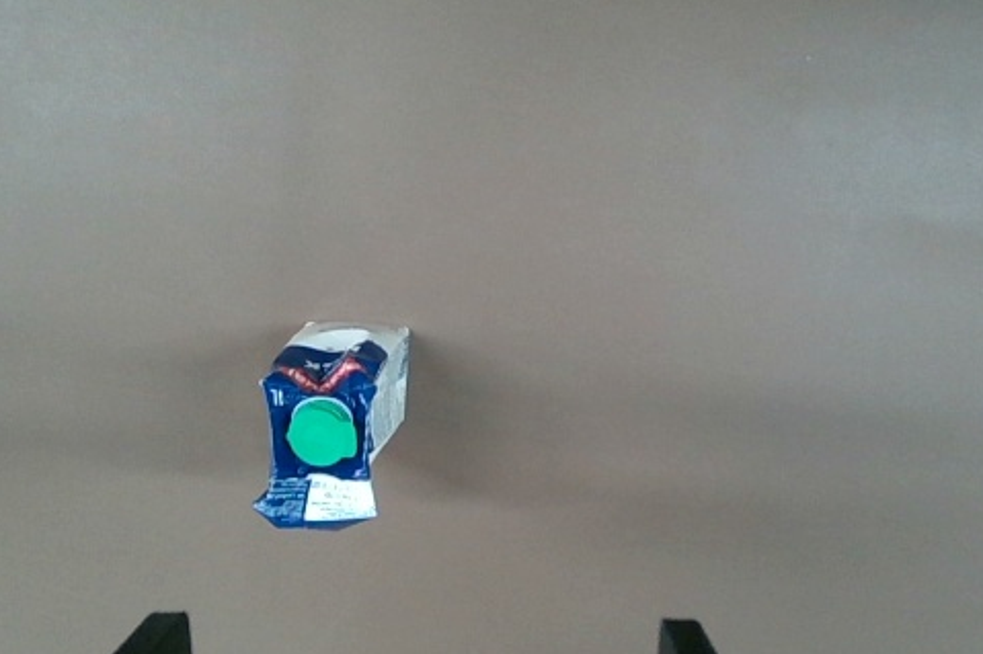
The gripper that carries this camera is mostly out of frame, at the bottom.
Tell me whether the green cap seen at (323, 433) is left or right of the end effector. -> left
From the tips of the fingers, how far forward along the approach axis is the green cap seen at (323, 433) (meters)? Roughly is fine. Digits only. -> 0.24
